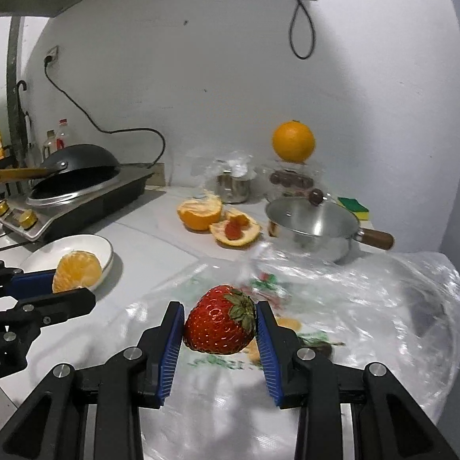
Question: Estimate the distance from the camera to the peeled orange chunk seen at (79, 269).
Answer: 13.1 centimeters.

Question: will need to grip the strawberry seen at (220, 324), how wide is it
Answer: 3.1 centimeters.

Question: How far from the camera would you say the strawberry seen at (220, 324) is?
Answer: 10.0 centimeters.

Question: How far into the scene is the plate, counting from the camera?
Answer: 37.1 centimeters.

